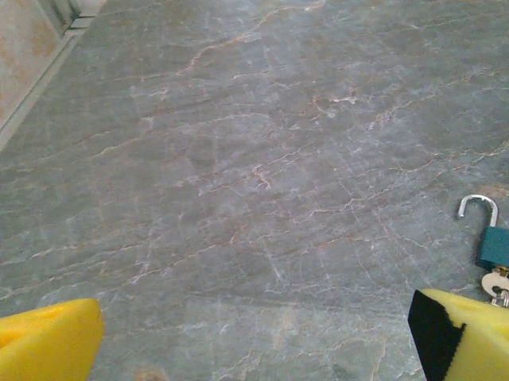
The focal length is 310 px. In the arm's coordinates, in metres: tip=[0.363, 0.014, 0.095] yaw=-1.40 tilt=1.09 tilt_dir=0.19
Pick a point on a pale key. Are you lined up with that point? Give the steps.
Pale key: at (495, 283)
Spot straight below the gripper: (263, 354)
Error right in the image ≈ 0.126 m
Error up in the image ≈ 0.032 m
Image right, in the arm's axes = (cos(yaw), sin(yaw)) = (cos(-1.40), sin(-1.40)) = (0.170, -0.985)
Image up, in the arm's axes = (-sin(yaw), cos(yaw)) = (0.985, 0.170)
Move = error right * image right + error up * image up = 0.126 * (0.170, -0.985) + 0.032 * (0.985, 0.170) = (0.053, -0.119) m
Goal = tip + move = (0.363, 0.014) + (0.053, -0.119) = (0.416, -0.105) m
Length of the move = sqrt(0.053^2 + (-0.119)^2) = 0.130 m
Lined up (within 0.02 m)? 0.130 >= 0.02, so no
